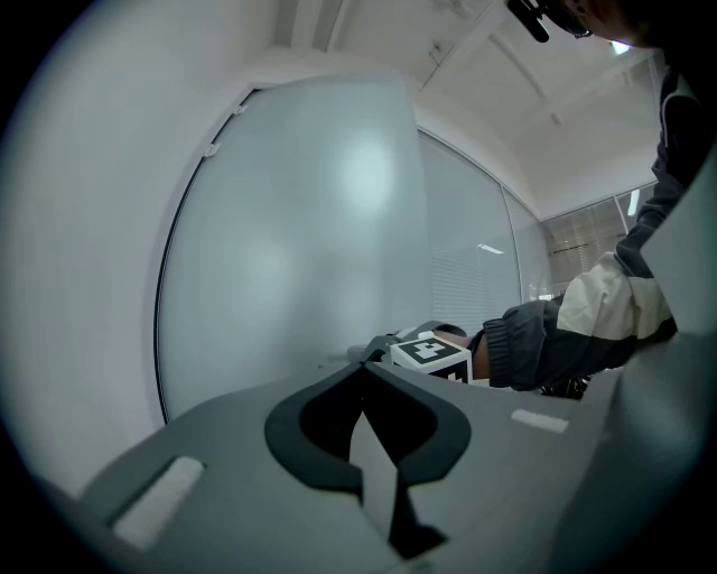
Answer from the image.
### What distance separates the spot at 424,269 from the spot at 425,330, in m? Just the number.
0.529

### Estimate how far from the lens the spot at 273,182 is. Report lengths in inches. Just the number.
21.6

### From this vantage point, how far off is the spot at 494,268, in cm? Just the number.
91.5

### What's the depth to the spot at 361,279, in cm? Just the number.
61.5

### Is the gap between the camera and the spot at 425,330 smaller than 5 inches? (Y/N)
N

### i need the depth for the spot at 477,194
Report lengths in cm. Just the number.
96.2

